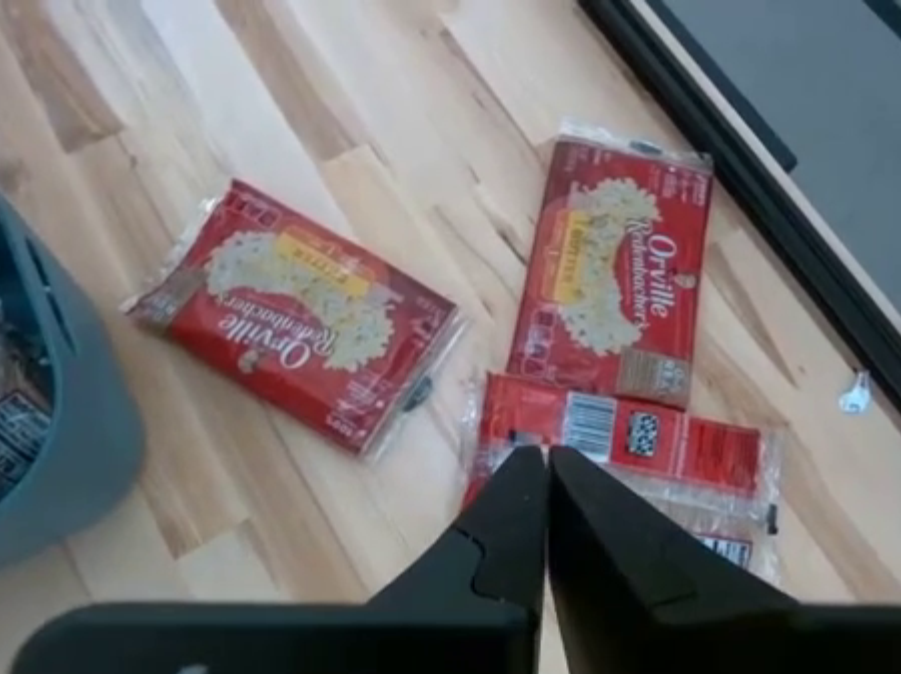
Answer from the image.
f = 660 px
the red popcorn bag seen at (279, 301) span across: 10 cm
max dimension of the red popcorn bag seen at (279, 301): 18 cm
the red popcorn bag seen at (279, 301) depth (from camera): 37 cm
